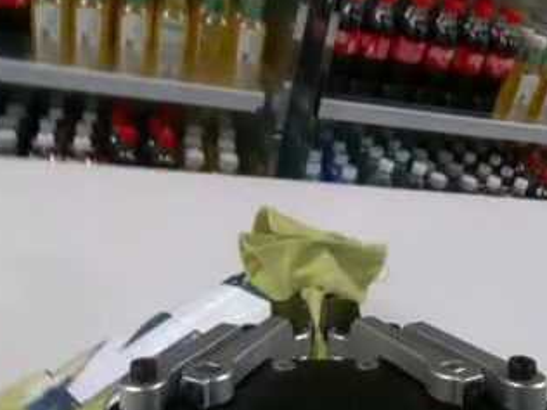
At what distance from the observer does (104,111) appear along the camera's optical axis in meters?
1.24

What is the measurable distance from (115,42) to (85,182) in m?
0.58

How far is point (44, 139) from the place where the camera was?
108.5 centimetres

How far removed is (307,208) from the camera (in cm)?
59.3

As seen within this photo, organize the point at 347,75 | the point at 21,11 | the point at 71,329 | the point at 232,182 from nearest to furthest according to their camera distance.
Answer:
the point at 71,329 < the point at 232,182 < the point at 21,11 < the point at 347,75

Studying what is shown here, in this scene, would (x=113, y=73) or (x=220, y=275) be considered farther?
(x=113, y=73)

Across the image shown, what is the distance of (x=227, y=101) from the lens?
109.2cm

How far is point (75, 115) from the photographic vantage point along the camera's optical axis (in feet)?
3.99

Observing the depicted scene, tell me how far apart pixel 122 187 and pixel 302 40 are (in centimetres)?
53.7

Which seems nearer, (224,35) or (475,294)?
(475,294)

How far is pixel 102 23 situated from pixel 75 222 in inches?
24.94

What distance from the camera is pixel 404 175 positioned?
128.1 centimetres

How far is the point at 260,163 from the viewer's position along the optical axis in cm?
113.0

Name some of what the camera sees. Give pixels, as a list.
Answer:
- shirt (310, 258)

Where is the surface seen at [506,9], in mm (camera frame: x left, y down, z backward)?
(-494, -415, -1180)

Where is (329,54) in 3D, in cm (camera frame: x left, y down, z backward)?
(-10.1, -27.1, -101.3)

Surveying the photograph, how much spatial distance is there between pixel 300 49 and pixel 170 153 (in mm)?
342

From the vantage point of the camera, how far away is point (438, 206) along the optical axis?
2.152 ft
